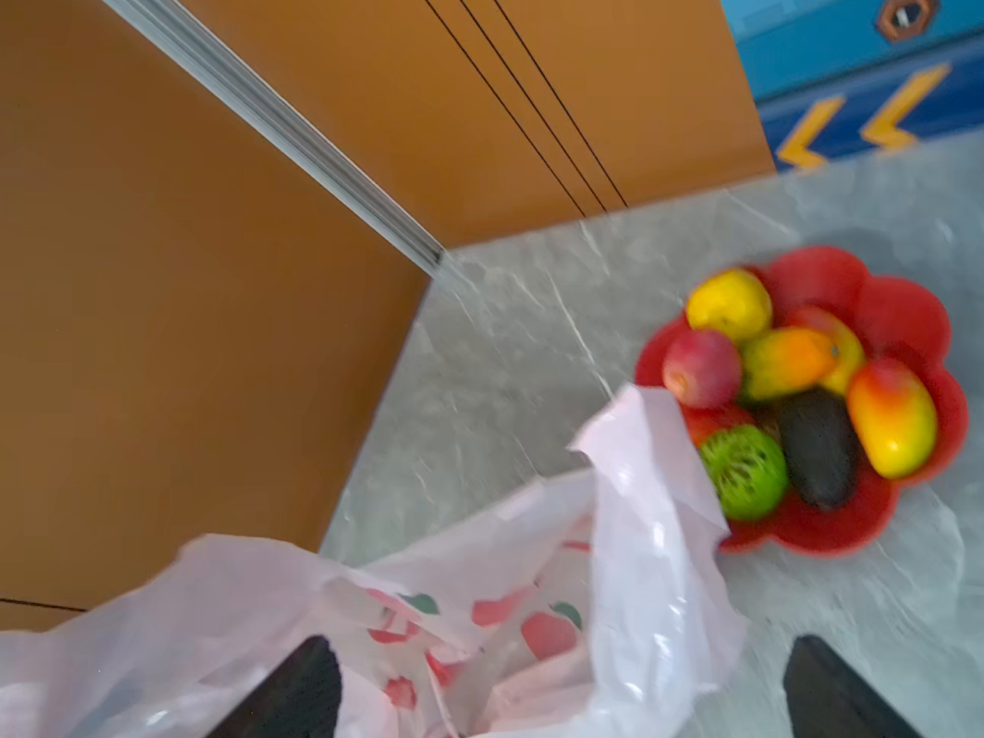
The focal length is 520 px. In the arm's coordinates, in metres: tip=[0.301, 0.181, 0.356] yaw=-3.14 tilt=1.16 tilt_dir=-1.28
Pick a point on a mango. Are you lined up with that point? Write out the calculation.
Mango: at (890, 415)
Going straight down, the gripper lands at: (857, 721)
Gap right in the image ≈ 0.077 m
Gap up in the image ≈ 0.158 m
Image right, in the arm's axes = (cos(yaw), sin(yaw)) = (cos(-3.14), sin(-3.14)) = (-1.000, -0.002)
Image up, in the arm's axes = (-sin(yaw), cos(yaw)) = (0.002, -1.000)
Move = gap right × image right + gap up × image up = 0.077 × (-1.000, -0.002) + 0.158 × (0.002, -1.000) = (-0.077, -0.158) m
Target = tip + move = (0.301, 0.181) + (-0.077, -0.158) = (0.224, 0.023) m
Length of the move = √((-0.077)² + (-0.158)²) = 0.176 m
Lined up (within 0.02 m)? 0.176 ≥ 0.02, so no
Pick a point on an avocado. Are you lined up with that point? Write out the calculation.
Avocado: at (820, 448)
Going straight down, the gripper lands at: (857, 721)
Gap right in the image ≈ 0.028 m, after correcting for the viewing angle (in raw pixels, the point is left of the landing spot)
Gap up in the image ≈ 0.154 m
Image right, in the arm's axes = (cos(yaw), sin(yaw)) = (cos(-3.14), sin(-3.14)) = (-1.000, -0.002)
Image up, in the arm's axes = (-sin(yaw), cos(yaw)) = (0.002, -1.000)
Move = gap right × image right + gap up × image up = 0.028 × (-1.000, -0.002) + 0.154 × (0.002, -1.000) = (-0.028, -0.154) m
Target = tip + move = (0.301, 0.181) + (-0.028, -0.154) = (0.273, 0.027) m
Length of the move = √((-0.028)² + (-0.154)²) = 0.157 m
Lined up (within 0.02 m)? 0.157 ≥ 0.02, so no
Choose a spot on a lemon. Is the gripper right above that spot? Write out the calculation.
Lemon: at (729, 303)
Going straight down, the gripper lands at: (857, 721)
Gap right in the image ≈ -0.004 m
Gap up in the image ≈ 0.274 m
Image right, in the arm's axes = (cos(yaw), sin(yaw)) = (cos(-3.14), sin(-3.14)) = (-1.000, -0.002)
Image up, in the arm's axes = (-sin(yaw), cos(yaw)) = (0.002, -1.000)
Move = gap right × image right + gap up × image up = -0.004 × (-1.000, -0.002) + 0.274 × (0.002, -1.000) = (0.005, -0.274) m
Target = tip + move = (0.301, 0.181) + (0.005, -0.274) = (0.306, -0.093) m
Length of the move = √(0.005² + (-0.274)²) = 0.274 m
Lined up (within 0.02 m)? 0.274 ≥ 0.02, so no
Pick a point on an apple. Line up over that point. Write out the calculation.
Apple: at (701, 368)
Going straight down, the gripper lands at: (857, 721)
Gap right in the image ≈ -0.032 m
Gap up in the image ≈ 0.213 m
Image right, in the arm's axes = (cos(yaw), sin(yaw)) = (cos(-3.14), sin(-3.14)) = (-1.000, -0.002)
Image up, in the arm's axes = (-sin(yaw), cos(yaw)) = (0.002, -1.000)
Move = gap right × image right + gap up × image up = -0.032 × (-1.000, -0.002) + 0.213 × (0.002, -1.000) = (0.032, -0.213) m
Target = tip + move = (0.301, 0.181) + (0.032, -0.213) = (0.333, -0.032) m
Length of the move = √(0.032² + (-0.213)²) = 0.215 m
Lined up already (within 0.02 m)? 0.215 ≥ 0.02, so no
